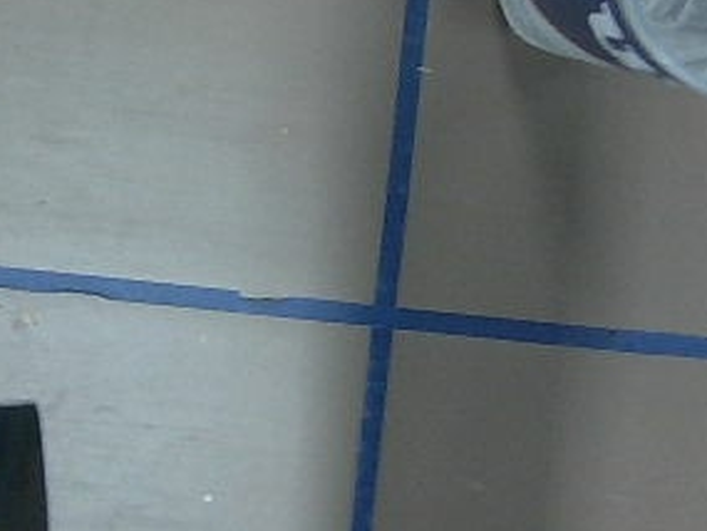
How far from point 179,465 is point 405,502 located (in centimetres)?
10.1

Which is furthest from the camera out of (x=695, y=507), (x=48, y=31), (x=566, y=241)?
(x=695, y=507)

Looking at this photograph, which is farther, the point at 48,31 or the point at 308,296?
the point at 308,296

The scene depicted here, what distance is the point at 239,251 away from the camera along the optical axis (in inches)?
19.59

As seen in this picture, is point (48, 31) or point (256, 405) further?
point (256, 405)

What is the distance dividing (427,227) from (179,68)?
12.5 centimetres

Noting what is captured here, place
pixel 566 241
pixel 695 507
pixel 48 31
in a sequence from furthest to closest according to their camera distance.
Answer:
pixel 695 507
pixel 566 241
pixel 48 31

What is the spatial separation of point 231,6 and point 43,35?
0.08m

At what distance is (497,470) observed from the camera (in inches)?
20.77

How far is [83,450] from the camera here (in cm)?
51.7

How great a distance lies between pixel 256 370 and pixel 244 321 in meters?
0.02

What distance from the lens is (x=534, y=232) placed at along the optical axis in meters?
0.50

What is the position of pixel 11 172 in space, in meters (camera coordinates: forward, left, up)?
(0.485, 0.145, 0.039)

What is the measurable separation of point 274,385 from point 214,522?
0.07 meters

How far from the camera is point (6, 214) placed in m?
0.49

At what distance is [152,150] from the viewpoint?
48.5 cm

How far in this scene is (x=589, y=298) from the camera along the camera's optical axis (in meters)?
0.51

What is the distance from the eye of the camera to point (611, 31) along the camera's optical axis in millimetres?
322

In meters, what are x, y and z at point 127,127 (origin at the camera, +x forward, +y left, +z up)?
(0.482, 0.095, 0.058)

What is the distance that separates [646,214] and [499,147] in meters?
0.07

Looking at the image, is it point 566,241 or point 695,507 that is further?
point 695,507

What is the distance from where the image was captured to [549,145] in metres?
0.49

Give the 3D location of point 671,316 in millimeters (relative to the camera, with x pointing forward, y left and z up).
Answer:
(513, -137, -21)
